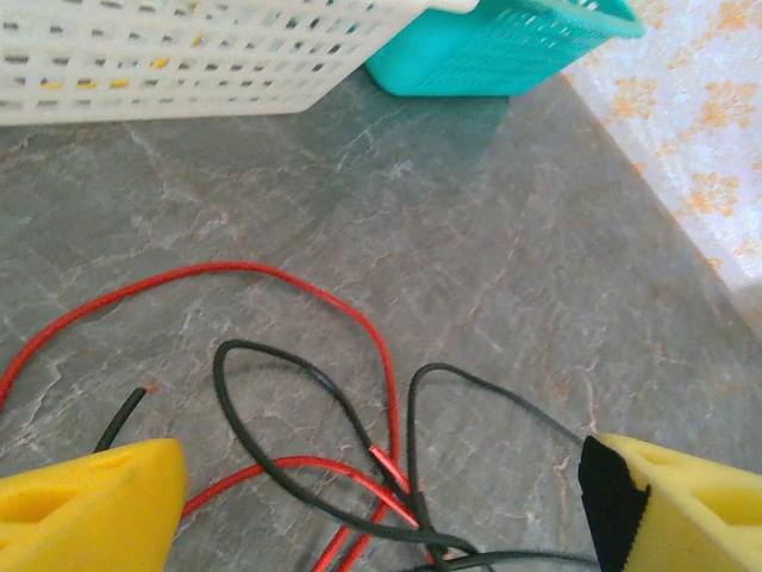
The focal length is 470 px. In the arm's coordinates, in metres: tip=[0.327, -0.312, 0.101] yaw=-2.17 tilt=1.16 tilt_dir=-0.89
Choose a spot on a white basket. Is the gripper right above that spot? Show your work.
White basket: pixel (80, 60)
Spot straight below the gripper: (242, 521)
Error right in the image ≈ -0.090 m
Error up in the image ≈ 0.116 m
Image right, in the arm's axes = (cos(yaw), sin(yaw)) = (cos(-2.17), sin(-2.17)) = (-0.564, -0.826)
Image up, in the arm's axes = (-sin(yaw), cos(yaw)) = (0.826, -0.564)
Move = error right × image right + error up × image up = -0.090 × (-0.564, -0.826) + 0.116 × (0.826, -0.564) = (0.147, 0.009) m
Goal = tip + move = (0.327, -0.312) + (0.147, 0.009) = (0.474, -0.303) m
Distance to move = √(0.147² + 0.009²) = 0.147 m
Lined up (within 0.02 m)? 0.147 ≥ 0.02, so no
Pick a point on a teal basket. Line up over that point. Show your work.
Teal basket: pixel (498, 48)
Spot straight below the gripper: (242, 521)
Error right in the image ≈ 0.097 m
Error up in the image ≈ 0.275 m
Image right, in the arm's axes = (cos(yaw), sin(yaw)) = (cos(-2.17), sin(-2.17)) = (-0.564, -0.826)
Image up, in the arm's axes = (-sin(yaw), cos(yaw)) = (0.826, -0.564)
Move = error right × image right + error up × image up = 0.097 × (-0.564, -0.826) + 0.275 × (0.826, -0.564) = (0.172, -0.235) m
Goal = tip + move = (0.327, -0.312) + (0.172, -0.235) = (0.499, -0.547) m
Distance to move = √(0.172² + (-0.235)²) = 0.291 m
Lined up before the move (within 0.02 m)? 0.291 ≥ 0.02, so no
